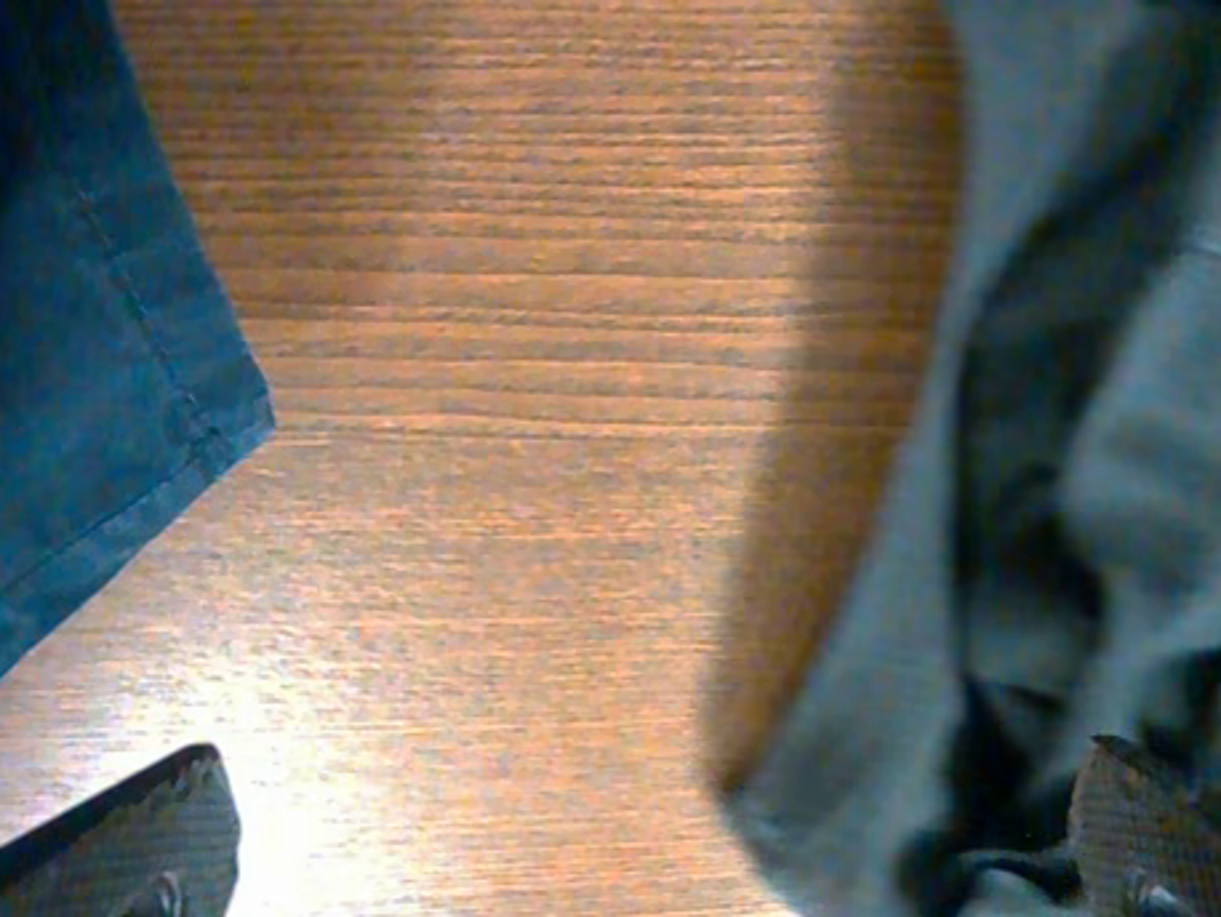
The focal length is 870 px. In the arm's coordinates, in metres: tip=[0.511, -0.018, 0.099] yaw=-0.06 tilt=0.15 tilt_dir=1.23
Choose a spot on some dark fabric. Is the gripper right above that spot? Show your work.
Dark fabric: pixel (14, 449)
Spot straight below the gripper: (638, 491)
Error right in the image ≈ -0.089 m
Error up in the image ≈ 0.028 m
Image right, in the arm's axes = (cos(yaw), sin(yaw)) = (cos(-0.06), sin(-0.06)) = (0.998, -0.060)
Image up, in the arm's axes = (-sin(yaw), cos(yaw)) = (0.060, 0.998)
Move = error right * image right + error up * image up = -0.089 * (0.998, -0.060) + 0.028 * (0.060, 0.998) = (-0.087, 0.033) m
Goal = tip + move = (0.511, -0.018) + (-0.087, 0.033) = (0.424, 0.015) m
Length of the move = sqrt((-0.087)^2 + 0.033^2) = 0.093 m
Lined up (within 0.02 m)? 0.093 >= 0.02, so no
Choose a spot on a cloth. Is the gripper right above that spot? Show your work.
Cloth: pixel (1187, 563)
Spot straight below the gripper: (638, 491)
Error right in the image ≈ 0.125 m
Error up in the image ≈ -0.015 m
Image right, in the arm's axes = (cos(yaw), sin(yaw)) = (cos(-0.06), sin(-0.06)) = (0.998, -0.060)
Image up, in the arm's axes = (-sin(yaw), cos(yaw)) = (0.060, 0.998)
Move = error right * image right + error up * image up = 0.125 * (0.998, -0.060) + (-0.015) * (0.060, 0.998) = (0.124, -0.022) m
Goal = tip + move = (0.511, -0.018) + (0.124, -0.022) = (0.635, -0.040) m
Length of the move = sqrt(0.124^2 + (-0.022)^2) = 0.126 m
Lined up (within 0.02 m)? 0.126 >= 0.02, so no
